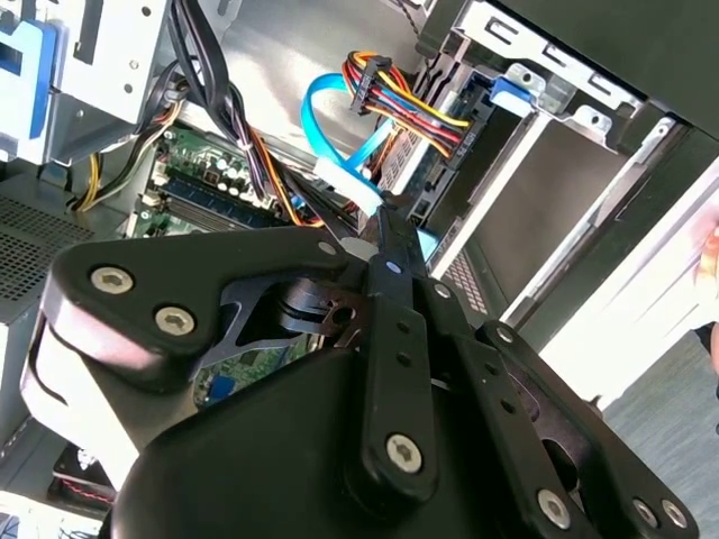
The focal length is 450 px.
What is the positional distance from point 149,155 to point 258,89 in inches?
3.95

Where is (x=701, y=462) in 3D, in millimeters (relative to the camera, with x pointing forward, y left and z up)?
(1857, -1450, -824)

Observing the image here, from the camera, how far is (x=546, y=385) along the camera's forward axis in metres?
0.10

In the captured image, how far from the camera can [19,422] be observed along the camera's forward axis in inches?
12.84

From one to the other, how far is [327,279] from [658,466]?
7.661 feet

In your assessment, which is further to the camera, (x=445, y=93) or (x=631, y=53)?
(x=445, y=93)

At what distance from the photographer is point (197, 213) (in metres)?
0.35

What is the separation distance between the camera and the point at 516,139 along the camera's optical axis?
0.20m

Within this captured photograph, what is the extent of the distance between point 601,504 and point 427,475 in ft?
0.14

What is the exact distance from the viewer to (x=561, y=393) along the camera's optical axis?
0.10m

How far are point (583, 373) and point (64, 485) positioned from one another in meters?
0.48

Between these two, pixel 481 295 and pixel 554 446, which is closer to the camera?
pixel 554 446

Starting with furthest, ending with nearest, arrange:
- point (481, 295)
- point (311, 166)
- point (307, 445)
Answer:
1. point (311, 166)
2. point (481, 295)
3. point (307, 445)

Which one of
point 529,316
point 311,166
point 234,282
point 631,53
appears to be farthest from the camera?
point 311,166

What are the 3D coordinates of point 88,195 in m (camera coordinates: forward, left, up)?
(0.334, 0.205, 0.054)

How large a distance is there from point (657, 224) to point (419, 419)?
178 mm

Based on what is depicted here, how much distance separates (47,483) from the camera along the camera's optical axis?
318 millimetres

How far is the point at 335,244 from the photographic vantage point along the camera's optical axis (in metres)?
0.12

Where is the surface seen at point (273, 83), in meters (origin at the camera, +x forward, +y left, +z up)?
(0.330, 0.063, 0.137)

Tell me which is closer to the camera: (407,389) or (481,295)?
(407,389)

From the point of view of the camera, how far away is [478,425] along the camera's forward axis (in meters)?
0.08

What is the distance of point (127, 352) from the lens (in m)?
0.07
